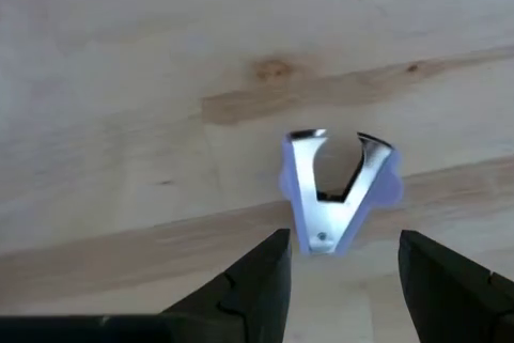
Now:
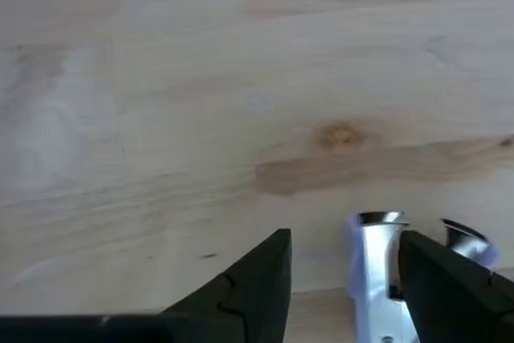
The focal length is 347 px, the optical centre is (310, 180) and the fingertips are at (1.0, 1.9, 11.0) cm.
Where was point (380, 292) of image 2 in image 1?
[311, 196]
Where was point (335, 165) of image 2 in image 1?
[269, 95]
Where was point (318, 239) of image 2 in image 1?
[258, 161]
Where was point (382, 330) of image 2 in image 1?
[316, 227]
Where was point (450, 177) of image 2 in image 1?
[367, 100]
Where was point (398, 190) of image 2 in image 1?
[324, 114]
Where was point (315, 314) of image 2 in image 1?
[261, 223]
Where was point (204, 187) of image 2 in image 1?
[154, 122]
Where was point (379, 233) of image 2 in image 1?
[306, 146]
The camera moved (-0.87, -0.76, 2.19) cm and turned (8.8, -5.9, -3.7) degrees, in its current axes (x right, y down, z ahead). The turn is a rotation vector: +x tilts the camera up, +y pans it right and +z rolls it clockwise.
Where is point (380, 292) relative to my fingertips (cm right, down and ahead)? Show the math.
Same point in image 1: (311, 196)
Lens distortion: small
Corrected for the turn = (311, 196) rotated by (-8.8, 5.9, 3.7) degrees = (344, 252)
Disparity in y = 252 − 292 = -40 px
Pixels from centre = 252 − 180 = 72 px
Depth = (focal length × move down − pixels from centre × move ahead) / disparity = (347 × (-0.76) − 72 × 2.19) / (-40) = (-263.72 − 157.68) / (-40) = -421.4 / (-40) = 10.5 cm
Right of the camera = (x − centre x) × depth / focal length = (380 − 310) × 10.5 / 347 = 2.1 cm
Down from the camera = (y − centre y) × depth / focal length = (292 − 180) × 10.5 / 347 = 3.4 cm
From the fingertips = (right, down, depth) − fingertips = (2.1, 3.4, 10.5) − (1.0, 1.9, 11.0) = (1.1, 1.5, -0.5) cm
Between the fingers? maybe
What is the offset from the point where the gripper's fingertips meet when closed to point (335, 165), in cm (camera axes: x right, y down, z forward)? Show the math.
Same point in image 1: (269, 95)
Lens distortion: small
Corrected for the turn = (269, 95) rotated by (-8.8, 5.9, 3.7) degrees = (309, 149)
Disparity in x = 309 − 335 = -26 px
Pixels from centre = 309 − 310 = -1 px
Depth = (focal length × move right − pixels from centre × move ahead) / disparity = (347 × (-0.87) − (-1) × 2.19) / (-26) = (-301.89 − (-2.19)) / (-26) = -299.7 / (-26) = 11.5 cm
Right of the camera = (x − centre x) × depth / focal length = (335 − 310) × 11.5 / 347 = 0.8 cm
Down from the camera = (y − centre y) × depth / focal length = (165 − 180) × 11.5 / 347 = -0.5 cm
From the fingertips = (right, down, depth) − fingertips = (0.8, -0.5, 11.5) − (1.0, 1.9, 11.0) = (-0.2, -2.4, 0.5) cm
Between the fingers? no
